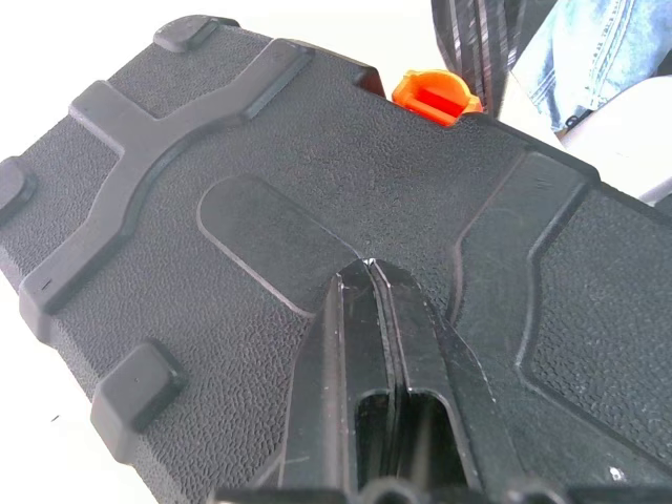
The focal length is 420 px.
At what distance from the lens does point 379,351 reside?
0.213 feet

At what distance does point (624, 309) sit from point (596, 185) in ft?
0.11

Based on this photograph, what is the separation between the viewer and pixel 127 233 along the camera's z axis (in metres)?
0.12

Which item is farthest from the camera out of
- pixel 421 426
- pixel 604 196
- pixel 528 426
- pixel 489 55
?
pixel 489 55

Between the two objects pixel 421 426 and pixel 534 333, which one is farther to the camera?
pixel 534 333

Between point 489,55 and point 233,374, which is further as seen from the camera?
point 489,55

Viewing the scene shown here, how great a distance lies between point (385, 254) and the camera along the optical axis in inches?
4.41

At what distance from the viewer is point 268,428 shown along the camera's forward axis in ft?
0.31

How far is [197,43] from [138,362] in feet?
0.39

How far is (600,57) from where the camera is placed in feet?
1.96

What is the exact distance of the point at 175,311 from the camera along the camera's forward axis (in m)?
0.10

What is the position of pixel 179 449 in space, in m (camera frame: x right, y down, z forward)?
(-0.038, 0.048, 0.100)

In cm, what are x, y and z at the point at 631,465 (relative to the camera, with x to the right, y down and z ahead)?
(5.8, 4.2, 8.0)

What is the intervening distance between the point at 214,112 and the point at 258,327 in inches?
2.77

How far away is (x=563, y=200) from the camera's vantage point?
0.11 meters

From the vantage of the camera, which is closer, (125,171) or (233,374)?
(233,374)

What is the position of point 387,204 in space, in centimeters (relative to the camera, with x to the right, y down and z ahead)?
(1.5, -1.4, 12.0)

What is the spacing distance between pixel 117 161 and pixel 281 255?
6.6 cm

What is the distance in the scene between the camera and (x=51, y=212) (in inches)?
5.17

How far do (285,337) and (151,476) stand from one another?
4.7cm

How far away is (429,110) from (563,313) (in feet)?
0.21

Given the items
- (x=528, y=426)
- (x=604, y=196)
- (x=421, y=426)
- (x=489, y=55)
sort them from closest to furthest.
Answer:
(x=421, y=426) → (x=528, y=426) → (x=604, y=196) → (x=489, y=55)

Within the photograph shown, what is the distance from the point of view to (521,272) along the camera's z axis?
0.336 feet
